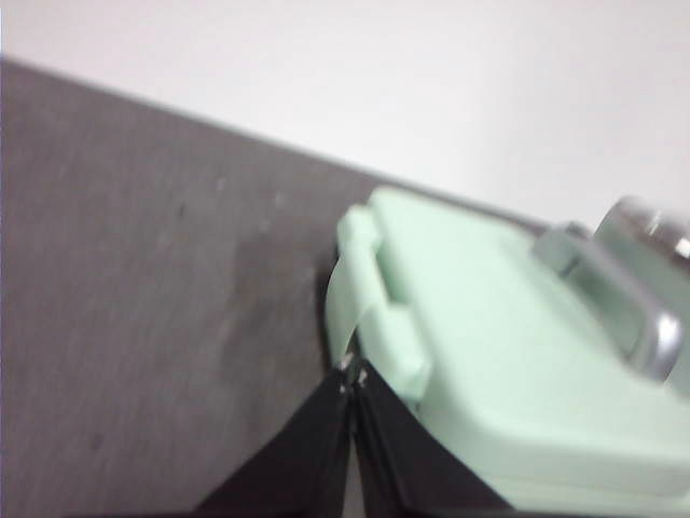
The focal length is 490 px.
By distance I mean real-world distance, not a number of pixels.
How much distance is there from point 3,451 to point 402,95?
0.62 metres

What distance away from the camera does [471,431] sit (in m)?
0.22

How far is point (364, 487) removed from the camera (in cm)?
10.5

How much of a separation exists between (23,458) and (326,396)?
18.8cm

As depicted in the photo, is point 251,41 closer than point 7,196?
No

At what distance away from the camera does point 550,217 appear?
2.787 feet

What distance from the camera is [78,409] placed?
0.24 m

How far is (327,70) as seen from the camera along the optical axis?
0.67 m

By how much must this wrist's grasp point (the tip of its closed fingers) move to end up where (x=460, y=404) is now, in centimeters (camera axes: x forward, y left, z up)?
(10.0, -4.8, -3.6)

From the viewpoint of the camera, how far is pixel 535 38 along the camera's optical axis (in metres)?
0.69

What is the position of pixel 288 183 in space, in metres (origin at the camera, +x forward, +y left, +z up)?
(0.585, 0.077, 0.090)

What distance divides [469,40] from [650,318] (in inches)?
20.31

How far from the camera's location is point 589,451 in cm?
22.6

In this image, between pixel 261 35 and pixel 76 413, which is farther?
pixel 261 35

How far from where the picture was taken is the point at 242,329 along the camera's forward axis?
1.098 ft

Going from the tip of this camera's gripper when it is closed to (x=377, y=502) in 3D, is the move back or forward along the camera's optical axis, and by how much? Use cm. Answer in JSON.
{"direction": "back", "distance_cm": 3.6}

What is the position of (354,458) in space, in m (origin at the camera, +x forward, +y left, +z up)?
(0.274, -0.001, -0.111)

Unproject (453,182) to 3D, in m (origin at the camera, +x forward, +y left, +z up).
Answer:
(0.786, -0.161, 0.123)

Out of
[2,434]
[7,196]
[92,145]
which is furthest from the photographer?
[92,145]

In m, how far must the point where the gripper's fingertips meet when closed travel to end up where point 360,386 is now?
0.02

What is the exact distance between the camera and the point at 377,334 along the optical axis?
0.26 metres

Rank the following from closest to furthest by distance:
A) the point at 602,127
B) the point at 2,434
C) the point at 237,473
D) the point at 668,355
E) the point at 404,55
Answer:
1. the point at 237,473
2. the point at 2,434
3. the point at 668,355
4. the point at 404,55
5. the point at 602,127

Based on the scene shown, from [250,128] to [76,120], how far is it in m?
0.23

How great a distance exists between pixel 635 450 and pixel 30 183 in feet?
1.47

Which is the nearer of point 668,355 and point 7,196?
point 668,355

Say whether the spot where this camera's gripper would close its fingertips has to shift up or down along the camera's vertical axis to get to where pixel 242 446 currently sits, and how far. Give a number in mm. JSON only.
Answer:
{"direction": "down", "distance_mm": 68}

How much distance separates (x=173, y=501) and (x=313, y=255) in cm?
26.7
